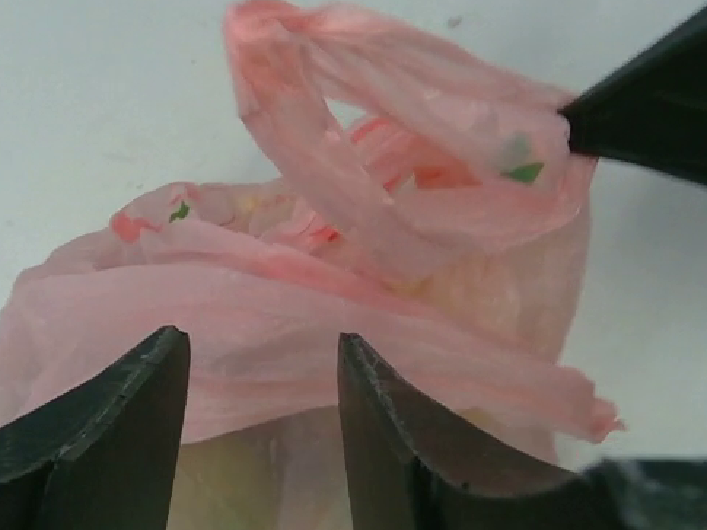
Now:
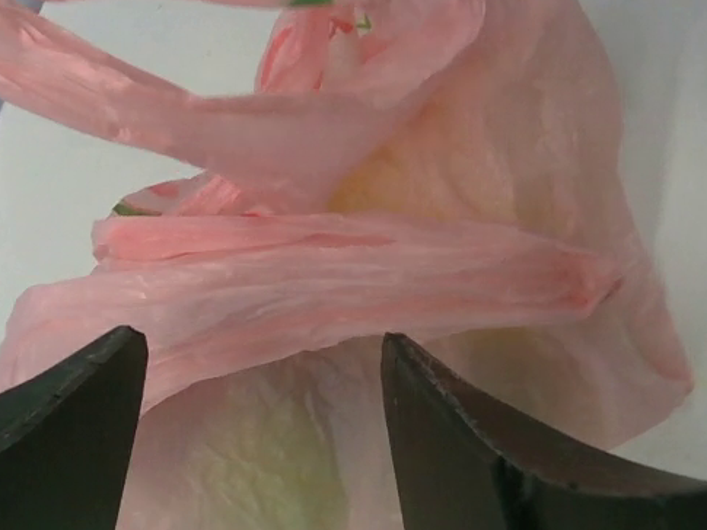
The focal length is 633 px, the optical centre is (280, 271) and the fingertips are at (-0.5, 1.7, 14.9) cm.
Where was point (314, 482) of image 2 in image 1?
[258, 522]
